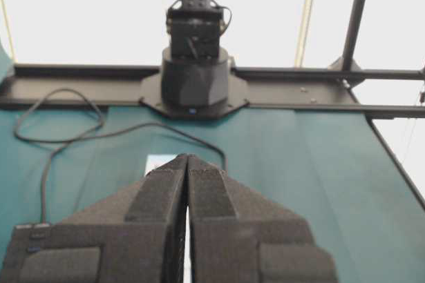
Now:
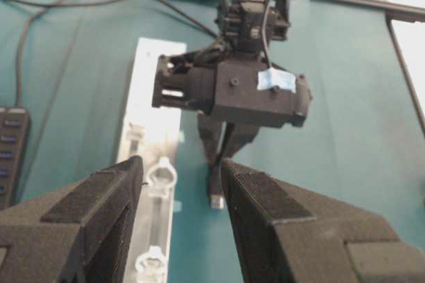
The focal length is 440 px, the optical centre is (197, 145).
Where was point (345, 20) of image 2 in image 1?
[330, 123]
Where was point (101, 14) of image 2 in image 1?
[113, 143]
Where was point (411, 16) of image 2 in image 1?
[389, 114]
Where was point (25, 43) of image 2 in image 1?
[49, 172]
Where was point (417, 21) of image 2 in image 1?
[395, 117]
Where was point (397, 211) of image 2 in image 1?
[410, 277]
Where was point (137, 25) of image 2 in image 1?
[145, 148]
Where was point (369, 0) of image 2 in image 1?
[348, 105]
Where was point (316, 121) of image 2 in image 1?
[317, 207]
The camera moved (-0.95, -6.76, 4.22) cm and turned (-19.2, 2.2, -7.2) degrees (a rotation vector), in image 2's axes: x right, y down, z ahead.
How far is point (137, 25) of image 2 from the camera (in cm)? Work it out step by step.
Same point in image 1: (145, 148)
Lens distortion: small
Corrected for the turn = (145, 148) rotated by (19.2, -2.2, 7.2) degrees = (134, -13)
Disparity in y = -13 - 25 = -38 px
Pixels from centre = -13 - 145 = -158 px
Depth = (focal length · move down - pixels from centre · move ahead) / disparity = (440 · (-6.76) - (-158) · 4.22) / (-38) = (-2974.4 - (-666.76)) / (-38) = -2307.64 / (-38) = 60.7 cm
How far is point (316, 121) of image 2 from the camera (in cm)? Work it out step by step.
Same point in image 1: (317, 207)
Lens distortion: small
Corrected for the turn = (317, 207) rotated by (19.2, -2.2, 7.2) degrees = (300, 72)
Disparity in y = 72 - 121 = -49 px
Pixels from centre = 72 - 145 = -73 px
Depth = (focal length · move down - pixels from centre · move ahead) / disparity = (440 · (-6.76) - (-73) · 4.22) / (-49) = (-2974.4 - (-308.06)) / (-49) = -2666.34 / (-49) = 54.4 cm
